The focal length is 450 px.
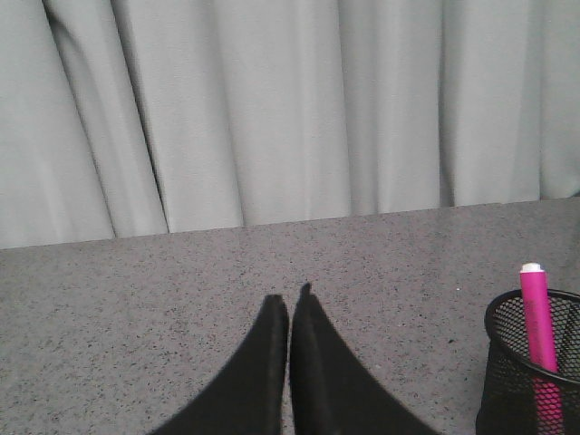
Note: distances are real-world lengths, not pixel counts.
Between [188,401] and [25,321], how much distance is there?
22.2 cm

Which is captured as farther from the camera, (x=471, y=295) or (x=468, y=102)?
(x=468, y=102)

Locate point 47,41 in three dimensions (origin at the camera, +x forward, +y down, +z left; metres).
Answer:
(0.532, -0.186, 0.286)

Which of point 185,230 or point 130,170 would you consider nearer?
point 130,170

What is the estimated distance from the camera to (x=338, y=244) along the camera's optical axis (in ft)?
1.903

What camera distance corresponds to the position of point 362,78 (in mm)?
602

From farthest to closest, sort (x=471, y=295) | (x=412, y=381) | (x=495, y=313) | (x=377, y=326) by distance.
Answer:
(x=471, y=295)
(x=377, y=326)
(x=412, y=381)
(x=495, y=313)

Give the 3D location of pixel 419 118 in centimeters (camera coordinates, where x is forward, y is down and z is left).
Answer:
(61.2, -11.1, -17.5)

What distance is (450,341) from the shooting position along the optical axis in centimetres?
40.7

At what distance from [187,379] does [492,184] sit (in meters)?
0.503

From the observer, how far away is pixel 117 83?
0.547 meters

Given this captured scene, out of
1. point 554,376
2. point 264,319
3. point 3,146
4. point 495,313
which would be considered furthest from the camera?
point 3,146

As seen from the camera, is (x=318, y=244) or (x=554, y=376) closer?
(x=554, y=376)

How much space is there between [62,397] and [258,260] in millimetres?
250

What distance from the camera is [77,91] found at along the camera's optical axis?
56.6cm

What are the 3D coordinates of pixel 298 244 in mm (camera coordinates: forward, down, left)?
(585, 59, -10)

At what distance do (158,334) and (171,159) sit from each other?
0.241 meters

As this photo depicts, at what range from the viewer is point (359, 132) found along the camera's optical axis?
629 mm

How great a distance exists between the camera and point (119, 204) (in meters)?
0.617

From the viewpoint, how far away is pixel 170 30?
1.735 ft

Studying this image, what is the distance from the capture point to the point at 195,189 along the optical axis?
24.08 inches

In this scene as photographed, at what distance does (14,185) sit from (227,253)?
0.982ft

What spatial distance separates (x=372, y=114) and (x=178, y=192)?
287 mm
